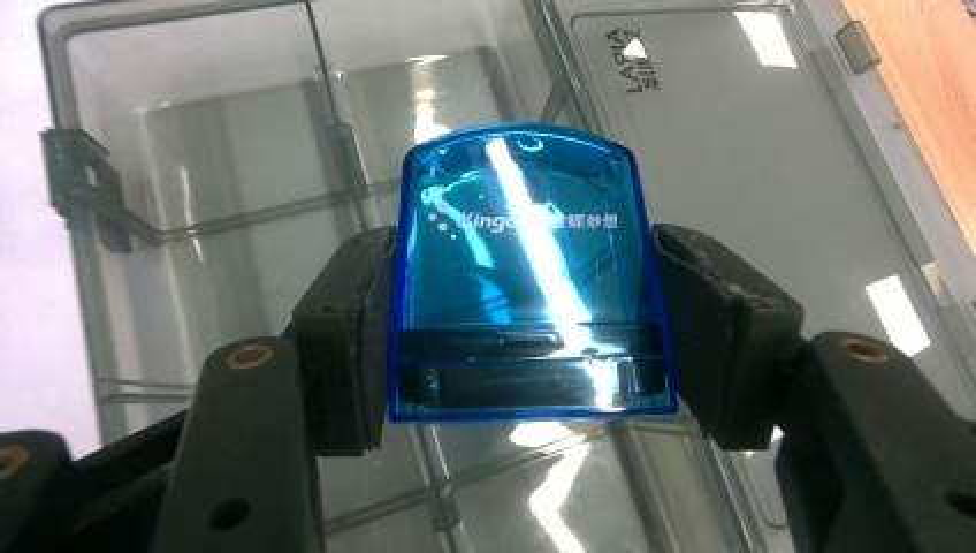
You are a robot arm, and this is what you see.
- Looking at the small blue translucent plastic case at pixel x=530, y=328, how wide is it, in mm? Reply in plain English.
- In reality, the small blue translucent plastic case at pixel x=530, y=328 is 49 mm wide.
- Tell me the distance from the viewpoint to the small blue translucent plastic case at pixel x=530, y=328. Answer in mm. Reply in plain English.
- In this image, the depth of the small blue translucent plastic case at pixel x=530, y=328 is roughly 90 mm.
